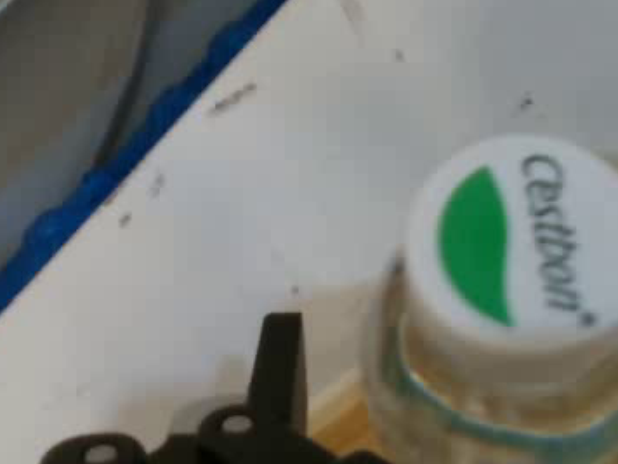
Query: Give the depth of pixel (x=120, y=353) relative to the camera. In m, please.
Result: 0.343
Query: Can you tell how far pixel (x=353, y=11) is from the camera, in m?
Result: 0.371
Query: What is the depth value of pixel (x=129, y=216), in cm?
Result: 35.7
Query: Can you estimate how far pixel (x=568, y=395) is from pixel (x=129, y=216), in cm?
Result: 22.7
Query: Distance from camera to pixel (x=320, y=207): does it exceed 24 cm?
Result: yep
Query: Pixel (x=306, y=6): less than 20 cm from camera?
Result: nope
